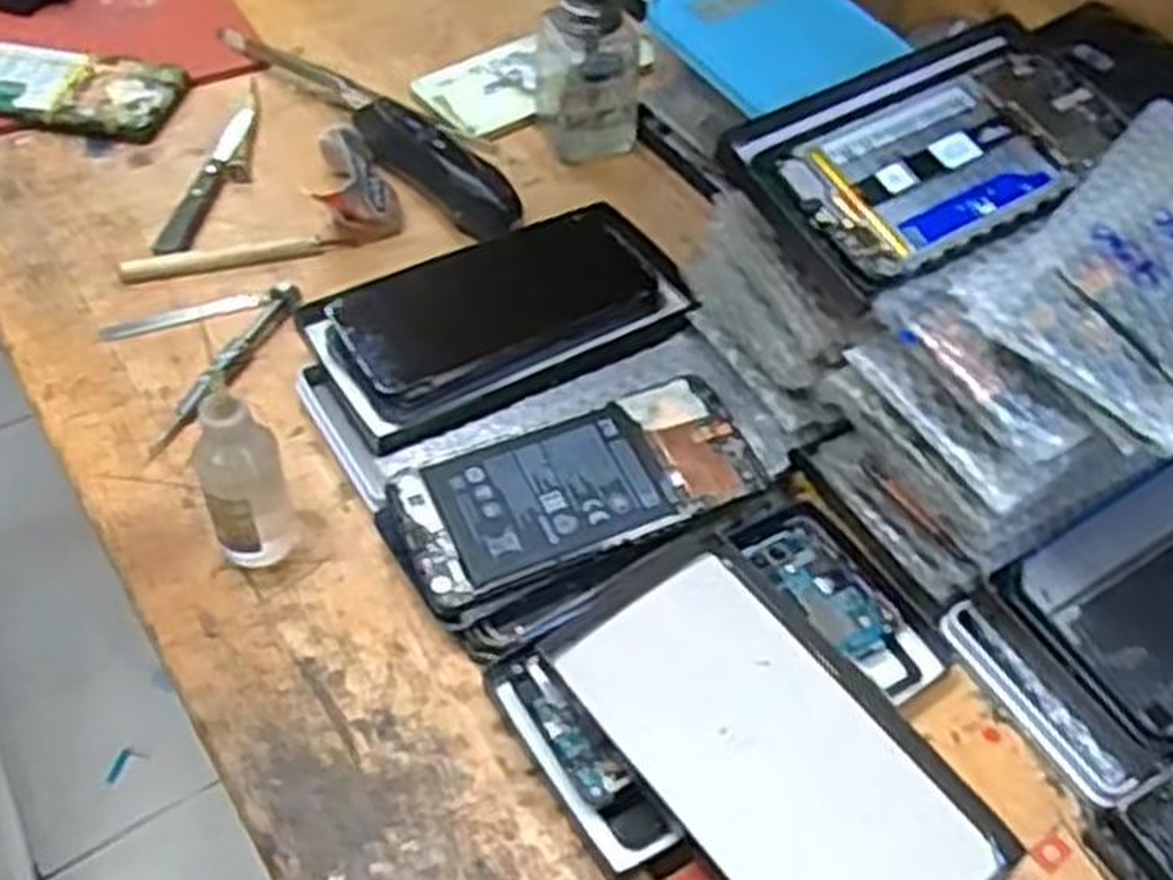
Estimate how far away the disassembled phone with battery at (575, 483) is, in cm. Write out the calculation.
Edges: (407, 565), (736, 416)
Actual size ~ 16.6 cm
Size in the image = sqrt((736 - 407)**2 + (565 - 416)**2) = 361 px
Focal length ~ 1160 px
Depth = focal length * actual size / size in the image = 1160 * 16.6 / 361 = 53.3 cm
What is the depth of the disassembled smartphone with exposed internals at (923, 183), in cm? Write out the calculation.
Edges: (774, 234), (1077, 68)
Actual size ~ 15.0 cm
Size in the image = sqrt((1077 - 774)**2 + (234 - 68)**2) = 345 px
Depth = focal length * actual size / size in the image = 1160 * 15.0 / 345 = 50.4 cm
